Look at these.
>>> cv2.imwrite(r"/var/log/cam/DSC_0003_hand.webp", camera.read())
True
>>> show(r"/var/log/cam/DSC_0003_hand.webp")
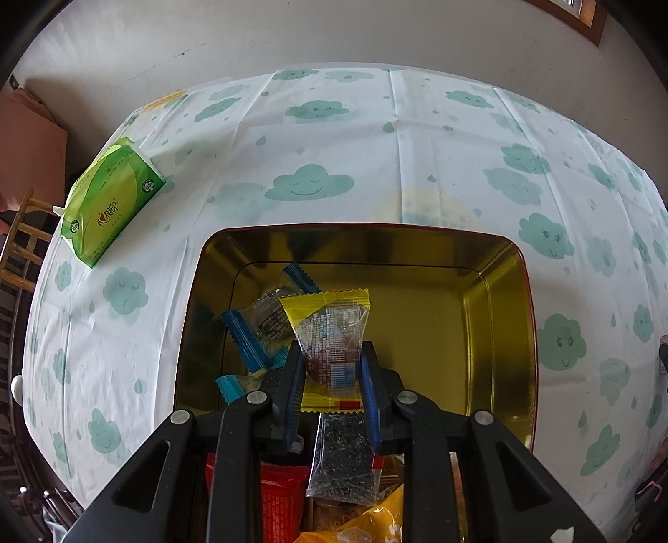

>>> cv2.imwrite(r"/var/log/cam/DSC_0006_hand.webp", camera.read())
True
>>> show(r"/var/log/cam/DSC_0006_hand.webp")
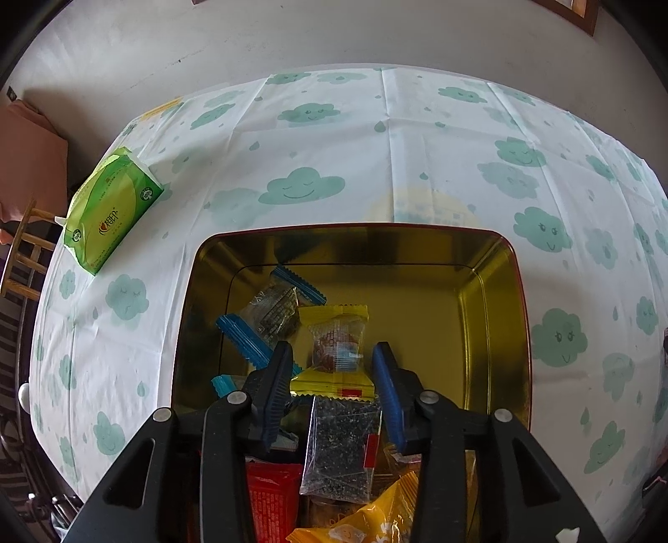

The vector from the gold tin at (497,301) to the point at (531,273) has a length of 64 millimeters.
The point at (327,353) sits 125 millimeters from the camera.
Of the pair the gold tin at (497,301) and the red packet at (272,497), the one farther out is the gold tin.
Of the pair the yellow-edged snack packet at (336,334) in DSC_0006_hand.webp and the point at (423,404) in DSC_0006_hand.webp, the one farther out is the yellow-edged snack packet at (336,334) in DSC_0006_hand.webp.
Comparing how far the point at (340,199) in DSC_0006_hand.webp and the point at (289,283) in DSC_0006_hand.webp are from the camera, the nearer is the point at (289,283) in DSC_0006_hand.webp.
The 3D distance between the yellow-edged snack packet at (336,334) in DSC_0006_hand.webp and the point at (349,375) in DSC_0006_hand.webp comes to 23 millimeters.
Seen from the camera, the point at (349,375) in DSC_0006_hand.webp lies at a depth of 121 millimeters.
